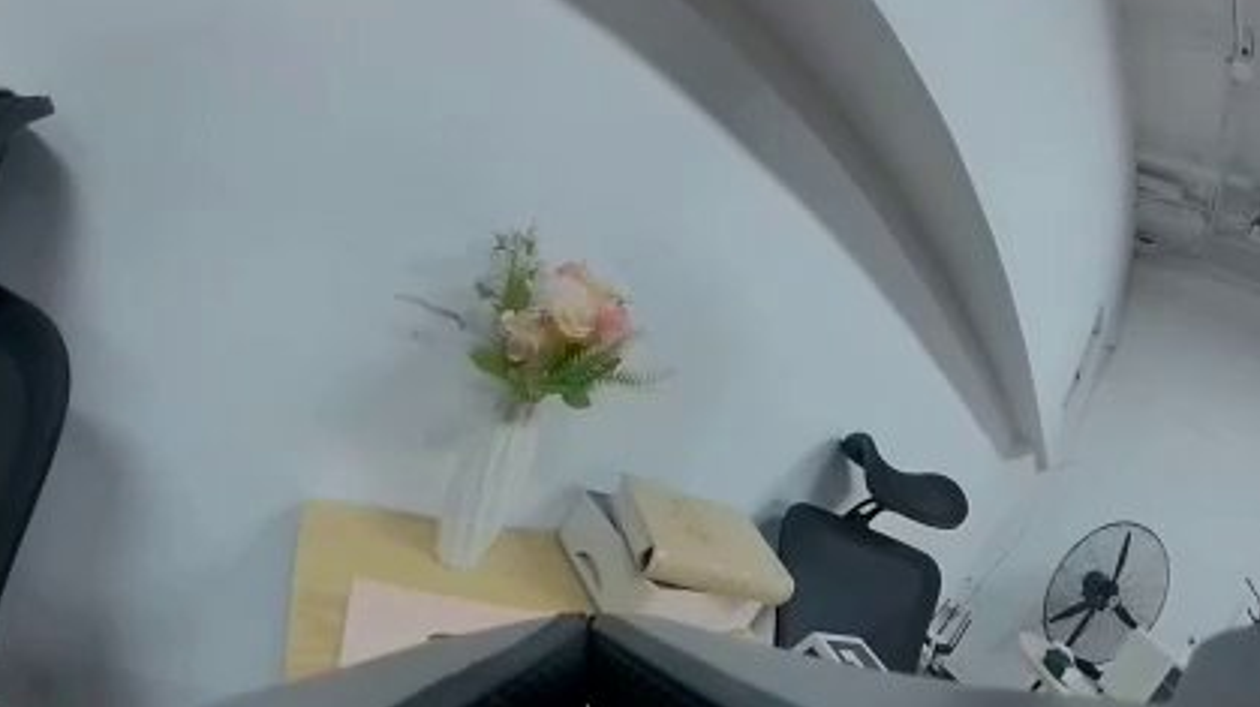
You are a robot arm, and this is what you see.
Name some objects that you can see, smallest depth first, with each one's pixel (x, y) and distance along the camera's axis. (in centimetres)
1. pink flower bouquet: [563, 332]; 37.8 cm
2. white flower vase: [485, 488]; 45.3 cm
3. black office chair: [849, 579]; 86.6 cm

